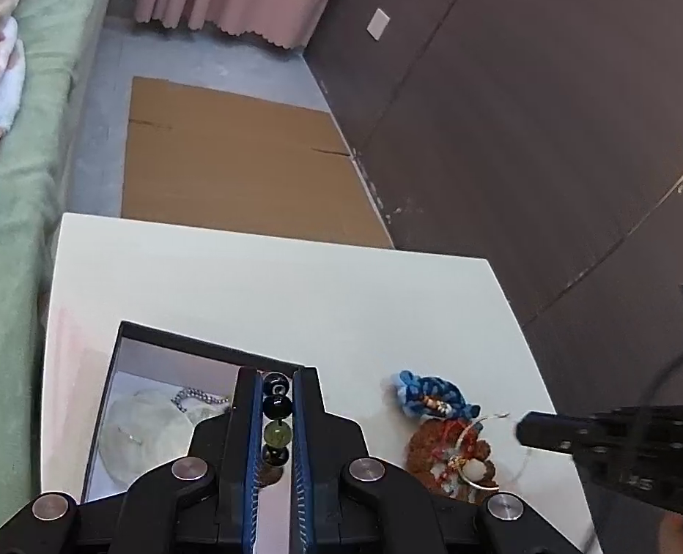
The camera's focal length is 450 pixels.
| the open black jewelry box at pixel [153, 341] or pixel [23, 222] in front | The open black jewelry box at pixel [153, 341]. |
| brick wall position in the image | Not in view. |
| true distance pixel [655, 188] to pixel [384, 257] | 54cm. |
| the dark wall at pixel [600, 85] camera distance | 69cm. |
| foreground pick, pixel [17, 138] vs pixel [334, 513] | Pixel [334, 513]. |
